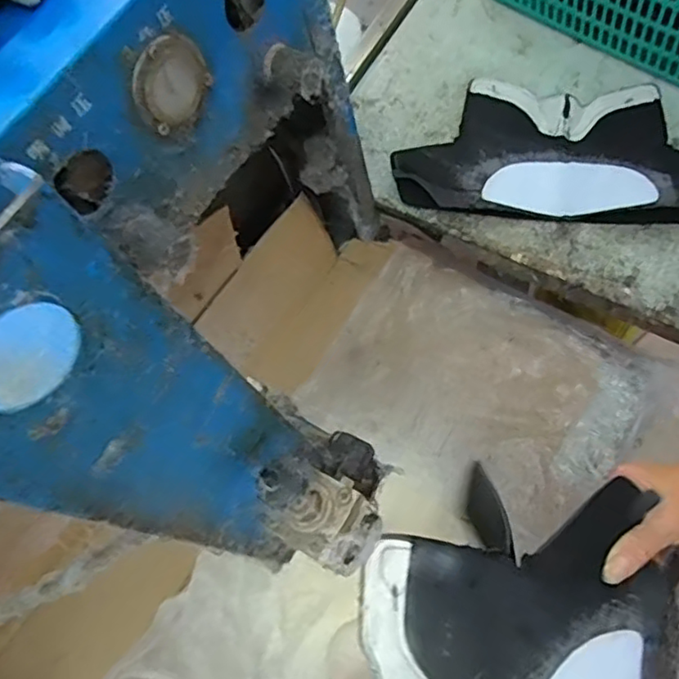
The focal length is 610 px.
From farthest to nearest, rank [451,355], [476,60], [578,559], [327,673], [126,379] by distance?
[476,60], [451,355], [327,673], [578,559], [126,379]

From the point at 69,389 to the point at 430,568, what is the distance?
1.025 feet

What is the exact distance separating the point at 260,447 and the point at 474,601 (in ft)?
0.718

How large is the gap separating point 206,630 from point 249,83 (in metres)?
0.476

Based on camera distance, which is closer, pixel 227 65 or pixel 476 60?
pixel 227 65

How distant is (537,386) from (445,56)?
45.3cm

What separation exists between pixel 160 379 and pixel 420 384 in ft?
1.672

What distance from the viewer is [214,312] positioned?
67.6 cm

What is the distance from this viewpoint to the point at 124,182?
407 mm

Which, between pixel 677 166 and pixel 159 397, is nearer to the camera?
pixel 159 397

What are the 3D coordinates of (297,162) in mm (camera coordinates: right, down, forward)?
(-41, -194, 687)

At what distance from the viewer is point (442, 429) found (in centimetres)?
67.6

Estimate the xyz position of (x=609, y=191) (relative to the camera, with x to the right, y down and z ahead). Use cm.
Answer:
(30.4, -16.6, 64.6)

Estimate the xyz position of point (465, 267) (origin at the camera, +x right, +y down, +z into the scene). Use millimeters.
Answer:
(159, -89, 740)

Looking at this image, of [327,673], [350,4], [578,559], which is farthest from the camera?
[350,4]

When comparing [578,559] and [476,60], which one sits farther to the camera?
[476,60]

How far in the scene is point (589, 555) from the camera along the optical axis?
383mm

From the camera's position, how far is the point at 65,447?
16.2cm

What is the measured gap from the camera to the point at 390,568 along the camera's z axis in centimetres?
41.6

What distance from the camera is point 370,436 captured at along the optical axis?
2.331 feet

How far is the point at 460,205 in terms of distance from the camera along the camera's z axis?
68.2cm

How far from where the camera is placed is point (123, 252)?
0.410m

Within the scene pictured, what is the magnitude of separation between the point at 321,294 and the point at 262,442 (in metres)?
0.535
